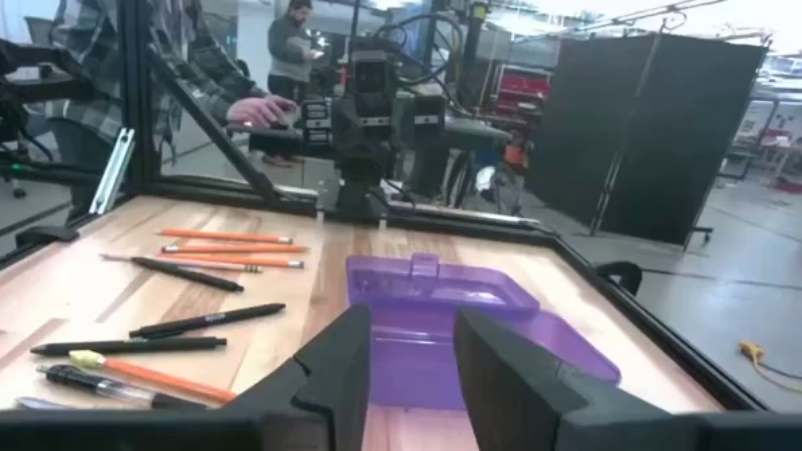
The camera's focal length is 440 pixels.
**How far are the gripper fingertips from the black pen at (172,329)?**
About 34.5 centimeters

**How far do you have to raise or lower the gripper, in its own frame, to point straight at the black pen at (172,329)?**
Down 15.1 centimeters

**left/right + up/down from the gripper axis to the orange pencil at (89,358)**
Left 23.1 centimeters; down 14.3 centimeters

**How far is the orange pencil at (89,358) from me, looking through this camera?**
About 33.4 centimeters

